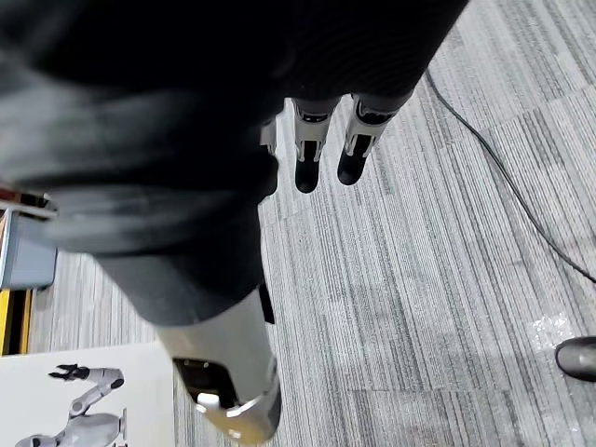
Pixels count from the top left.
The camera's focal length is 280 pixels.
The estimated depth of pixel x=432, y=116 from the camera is 61.7 cm.
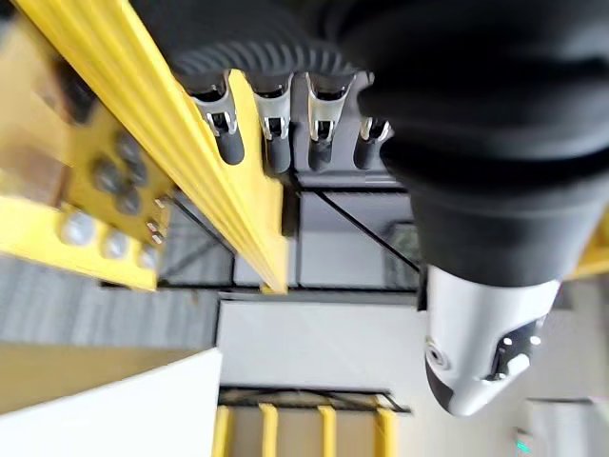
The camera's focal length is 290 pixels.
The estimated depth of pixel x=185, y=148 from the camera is 21.1 cm.
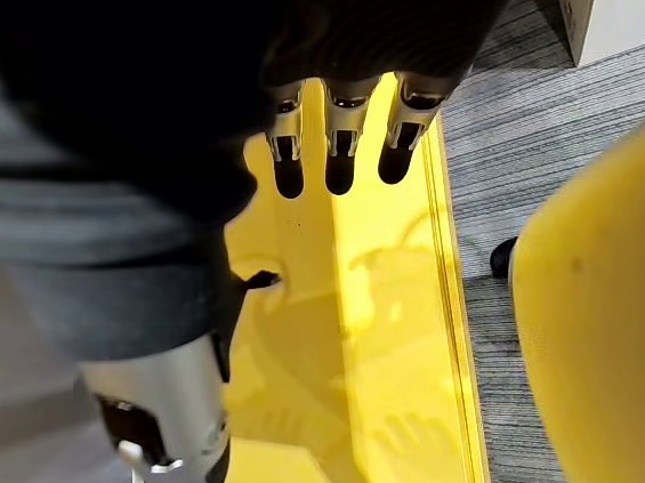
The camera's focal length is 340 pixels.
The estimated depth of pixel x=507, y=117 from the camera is 56.1 cm.
